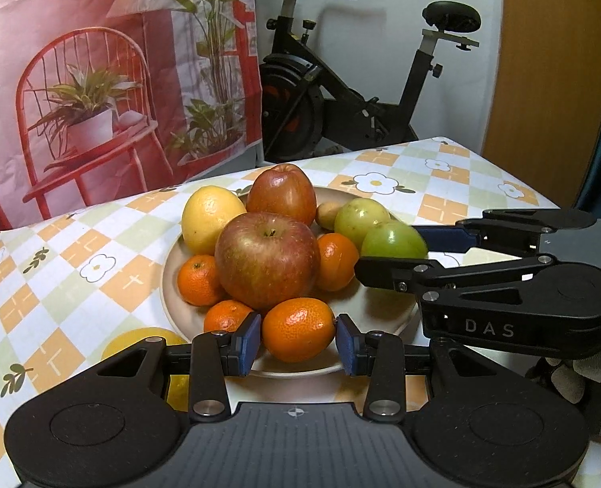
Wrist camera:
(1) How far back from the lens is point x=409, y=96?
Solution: 93.1 centimeters
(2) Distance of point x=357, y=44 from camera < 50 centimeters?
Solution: no
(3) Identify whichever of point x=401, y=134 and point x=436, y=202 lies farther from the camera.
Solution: point x=401, y=134
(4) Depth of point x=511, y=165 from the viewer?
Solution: 62.5 centimeters
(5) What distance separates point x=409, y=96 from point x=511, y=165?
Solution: 47.3 centimeters
